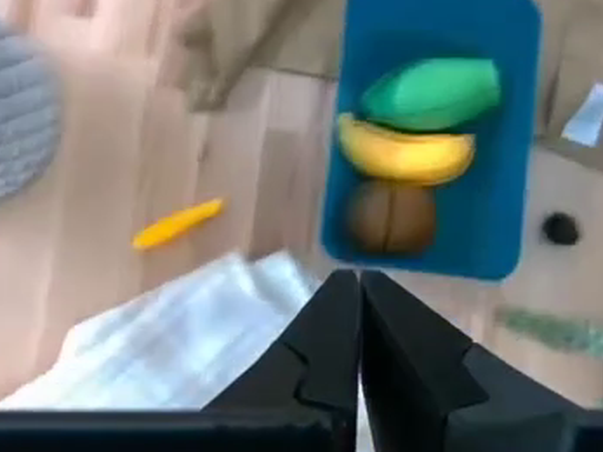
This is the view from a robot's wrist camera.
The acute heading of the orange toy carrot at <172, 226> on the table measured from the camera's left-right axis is 27 deg.
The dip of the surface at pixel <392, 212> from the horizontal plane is 8 deg.
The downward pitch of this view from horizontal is 86 deg.
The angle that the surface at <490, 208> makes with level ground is 83 deg.
